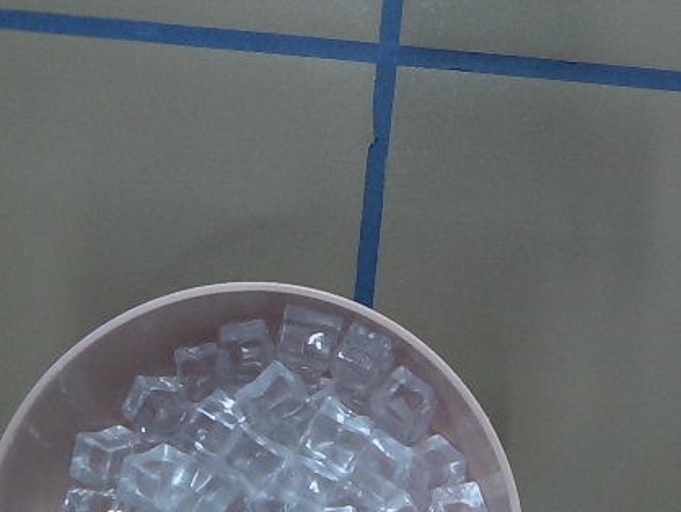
- Where along the depth axis is the surface at 230,251, counting from the camera?
- Around 0.386 m.
- Taking 0.6 m as the threshold, is the surface at 672,5 beyond it from the camera? Yes or no?
- no
- In terms of distance to the camera, which is greater: the surface at 165,326 or the surface at 391,250?
- That's the surface at 391,250.
- Can you tell how far the surface at 30,118 is from the camera?
- That's 0.400 m.
- In terms of distance to the camera, which is greater: the surface at 649,191 or the surface at 315,470?
- That's the surface at 649,191.
